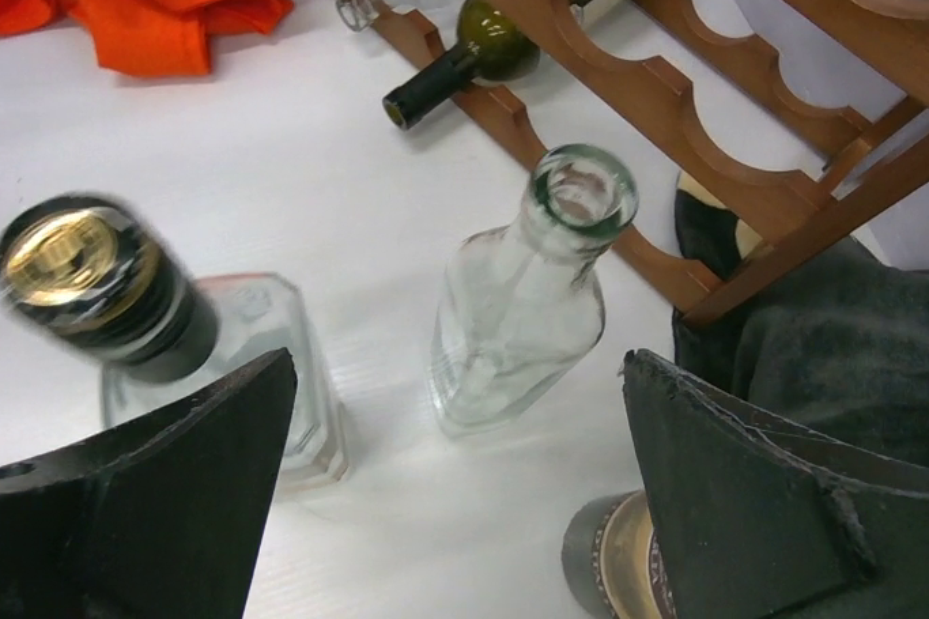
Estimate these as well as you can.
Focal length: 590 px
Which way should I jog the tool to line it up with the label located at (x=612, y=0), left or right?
Right
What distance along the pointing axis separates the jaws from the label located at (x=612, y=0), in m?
About 0.402 metres
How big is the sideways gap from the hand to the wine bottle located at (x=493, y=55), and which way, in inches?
0.9 inches right
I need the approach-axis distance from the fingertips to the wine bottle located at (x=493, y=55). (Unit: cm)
About 33.4 centimetres
